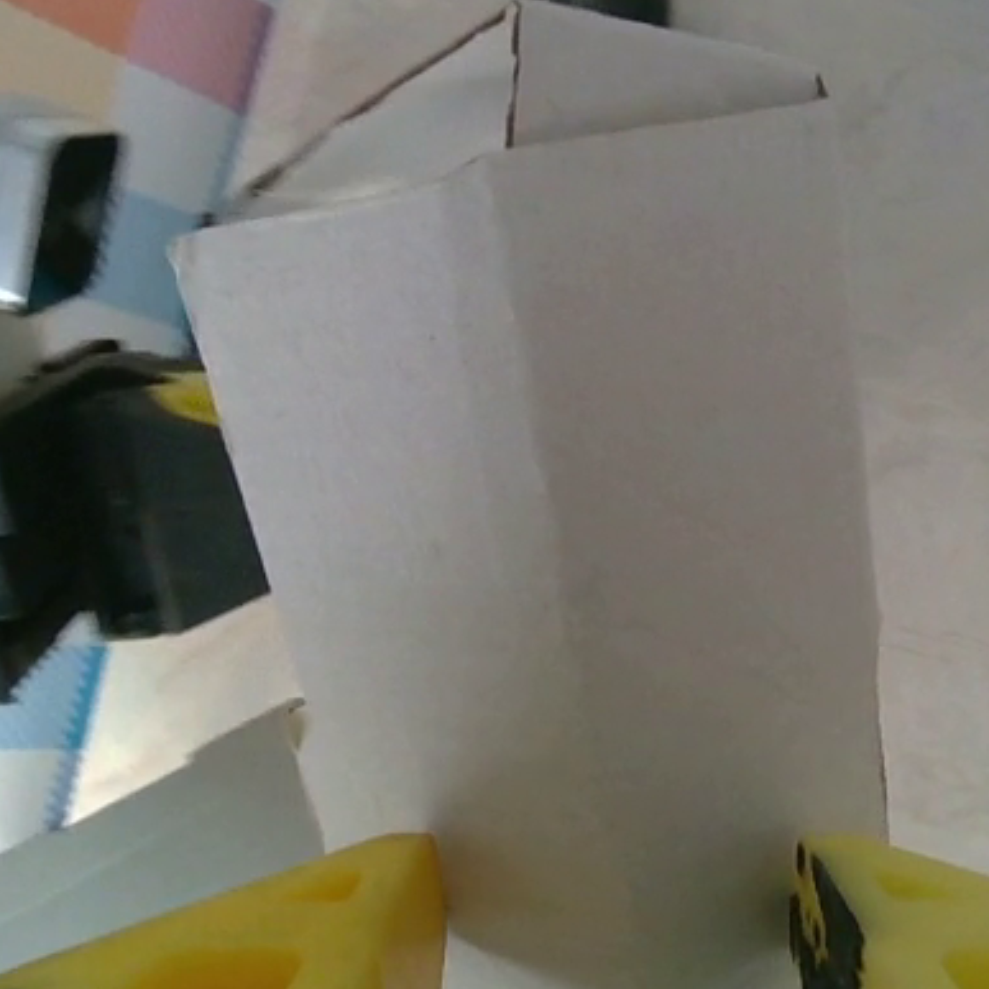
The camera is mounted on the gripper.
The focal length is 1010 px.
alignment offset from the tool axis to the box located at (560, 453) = 0.00 m to the left; 0.04 m up
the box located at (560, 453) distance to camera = 0.08 m
